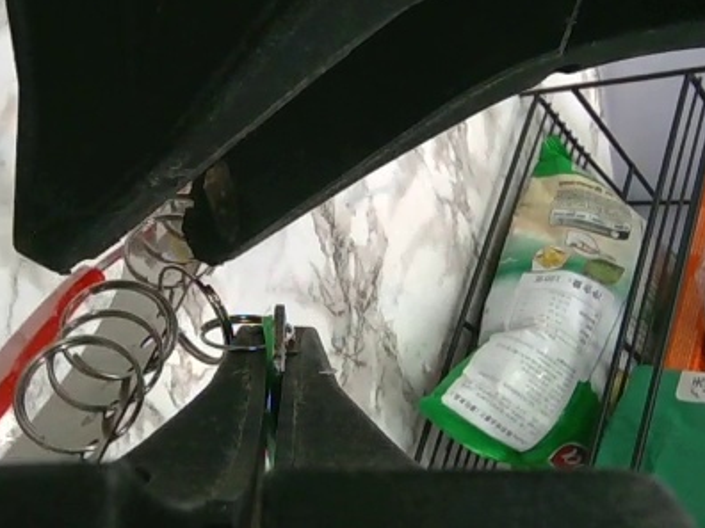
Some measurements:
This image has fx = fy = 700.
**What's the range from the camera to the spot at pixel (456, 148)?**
0.562 metres.

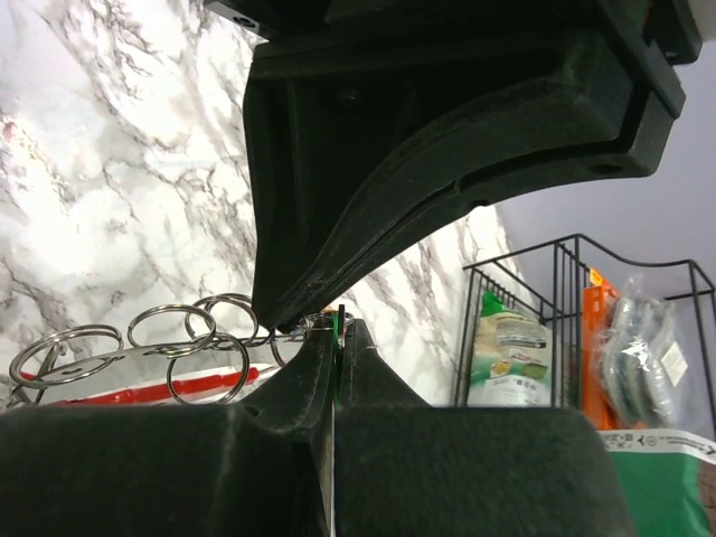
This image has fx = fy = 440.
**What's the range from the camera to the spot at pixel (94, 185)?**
0.368 metres.

